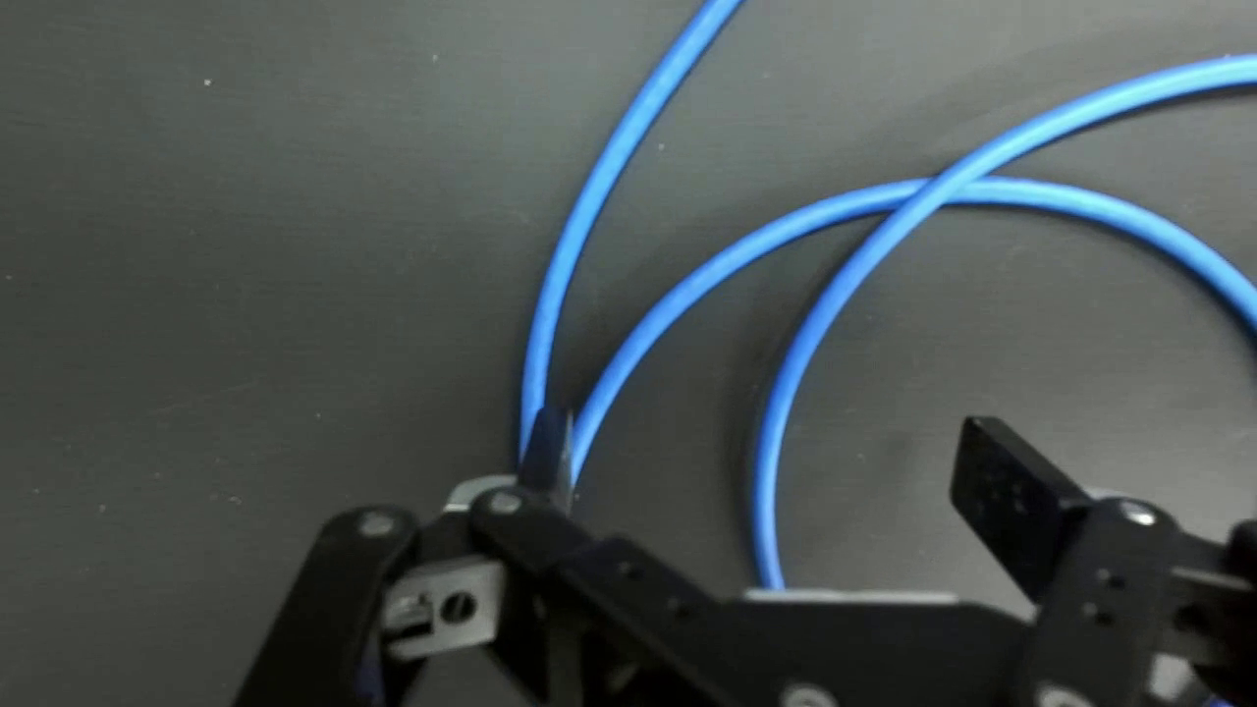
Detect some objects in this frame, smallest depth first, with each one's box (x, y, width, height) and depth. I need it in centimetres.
- blue cable: [519, 0, 221, 459], 15.8 cm
- blue cable: [752, 55, 505, 533], 16.2 cm
- blue cable: [572, 177, 685, 308], 17.1 cm

